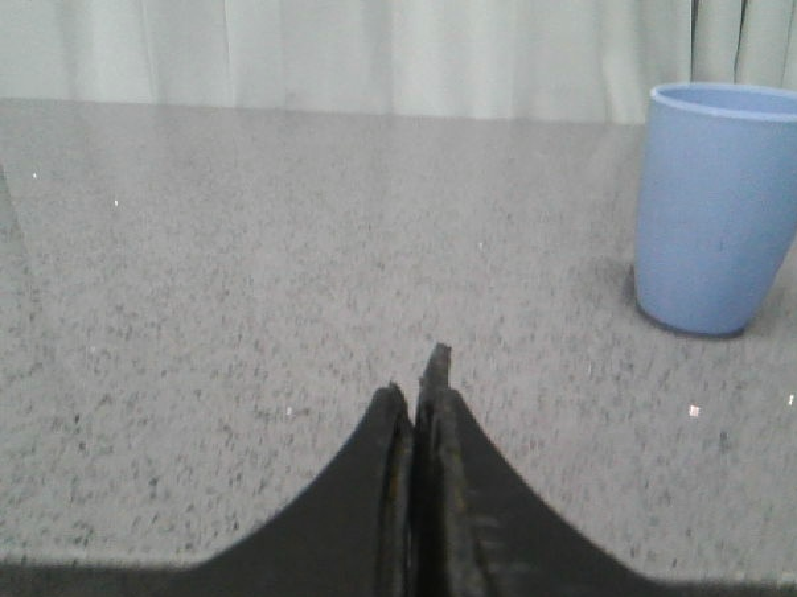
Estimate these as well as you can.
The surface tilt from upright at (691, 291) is 8 deg.
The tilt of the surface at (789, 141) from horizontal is 85 deg.
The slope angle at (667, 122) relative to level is 85 deg.
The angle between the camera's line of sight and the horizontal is 27 deg.
